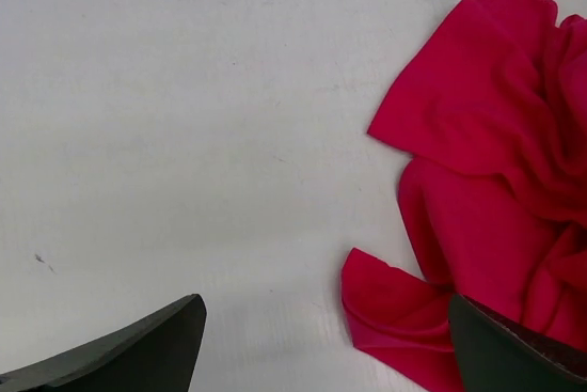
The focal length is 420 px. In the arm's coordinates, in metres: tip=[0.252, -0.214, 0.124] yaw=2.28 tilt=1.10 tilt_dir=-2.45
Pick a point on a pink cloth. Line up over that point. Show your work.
Pink cloth: pixel (532, 122)
Where the gripper would land: (318, 322)
Offset right in the picture: about 0.142 m
Offset up in the picture: about 0.131 m
Picture right, in the arm's axes = (cos(yaw), sin(yaw)) = (cos(2.28), sin(2.28)) = (-0.651, 0.759)
Picture up, in the arm's axes = (-sin(yaw), cos(yaw)) = (-0.759, -0.651)
Move = offset right * picture right + offset up * picture up = 0.142 * (-0.651, 0.759) + 0.131 * (-0.759, -0.651) = (-0.192, 0.022) m
Goal = tip + move = (0.252, -0.214) + (-0.192, 0.022) = (0.060, -0.192) m
Length of the move = sqrt((-0.192)^2 + 0.022^2) = 0.193 m
Already lined up (within 0.02 m)? 0.193 >= 0.02, so no
